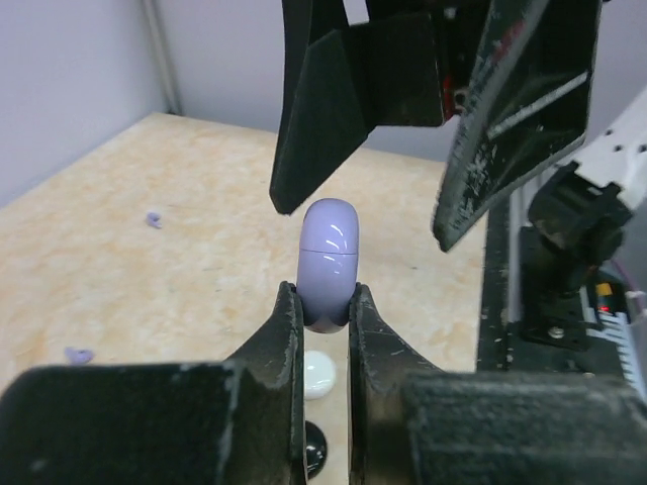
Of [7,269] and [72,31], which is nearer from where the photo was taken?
[7,269]

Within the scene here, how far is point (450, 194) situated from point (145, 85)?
2.882 ft

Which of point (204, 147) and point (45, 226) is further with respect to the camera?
point (204, 147)

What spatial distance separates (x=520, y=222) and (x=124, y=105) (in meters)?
0.761

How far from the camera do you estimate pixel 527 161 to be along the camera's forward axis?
140mm

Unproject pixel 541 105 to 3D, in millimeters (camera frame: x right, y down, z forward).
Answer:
(70, -45, 129)

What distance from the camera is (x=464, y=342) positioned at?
0.431 metres

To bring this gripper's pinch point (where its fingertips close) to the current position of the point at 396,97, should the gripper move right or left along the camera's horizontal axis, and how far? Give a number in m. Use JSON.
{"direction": "right", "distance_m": 0.031}

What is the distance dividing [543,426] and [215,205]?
0.611 metres

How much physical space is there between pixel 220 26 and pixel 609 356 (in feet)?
2.629

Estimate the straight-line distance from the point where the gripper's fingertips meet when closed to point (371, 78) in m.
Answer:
0.107

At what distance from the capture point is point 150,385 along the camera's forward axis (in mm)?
33

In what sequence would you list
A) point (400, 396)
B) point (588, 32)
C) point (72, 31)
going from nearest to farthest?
point (400, 396)
point (588, 32)
point (72, 31)

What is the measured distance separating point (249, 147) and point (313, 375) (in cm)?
49.9

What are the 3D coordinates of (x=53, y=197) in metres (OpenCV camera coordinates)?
(-0.434, -0.072, 0.616)

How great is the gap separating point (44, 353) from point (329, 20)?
44.3 centimetres

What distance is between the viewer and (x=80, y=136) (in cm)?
70.7

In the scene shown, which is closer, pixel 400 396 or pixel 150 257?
pixel 400 396

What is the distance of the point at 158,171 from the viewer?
677mm

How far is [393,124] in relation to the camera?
0.198 m

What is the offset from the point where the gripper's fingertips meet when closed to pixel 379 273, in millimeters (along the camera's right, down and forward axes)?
(64, 19, 358)

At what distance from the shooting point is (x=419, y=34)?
0.533 ft

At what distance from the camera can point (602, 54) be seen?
58.6cm

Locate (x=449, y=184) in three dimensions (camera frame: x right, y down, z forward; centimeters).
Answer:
(3.5, -1.7, 11.5)

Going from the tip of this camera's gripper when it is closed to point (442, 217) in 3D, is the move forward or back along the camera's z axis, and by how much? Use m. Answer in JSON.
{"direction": "back", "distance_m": 0.034}

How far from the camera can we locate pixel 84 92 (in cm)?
69.2

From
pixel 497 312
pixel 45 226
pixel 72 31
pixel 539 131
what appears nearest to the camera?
pixel 539 131
